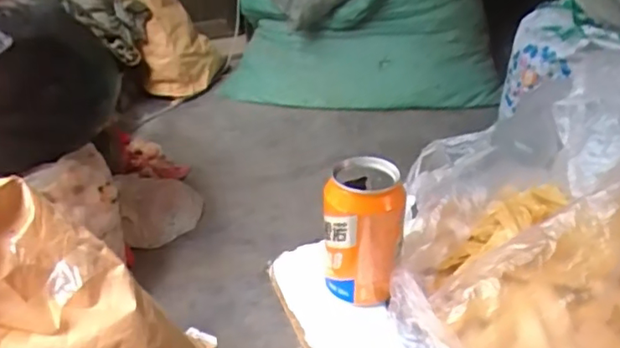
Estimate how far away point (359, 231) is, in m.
0.462
